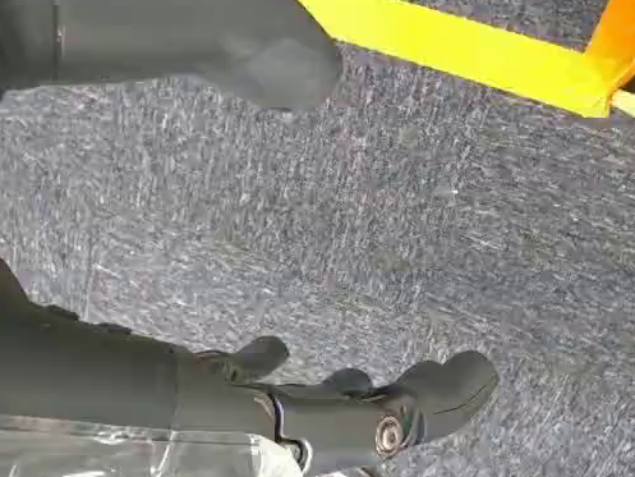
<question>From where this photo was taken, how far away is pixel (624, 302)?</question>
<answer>0.616 metres</answer>
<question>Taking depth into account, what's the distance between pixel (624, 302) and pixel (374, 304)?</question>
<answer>0.298 metres</answer>
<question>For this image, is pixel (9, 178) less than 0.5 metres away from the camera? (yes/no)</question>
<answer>no</answer>
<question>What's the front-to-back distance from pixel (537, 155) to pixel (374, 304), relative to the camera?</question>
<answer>0.127 metres</answer>
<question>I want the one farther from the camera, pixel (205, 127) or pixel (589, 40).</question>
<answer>pixel (205, 127)</answer>
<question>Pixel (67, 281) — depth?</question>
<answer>0.897 metres</answer>
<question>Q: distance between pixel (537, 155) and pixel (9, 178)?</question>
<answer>0.767 metres</answer>
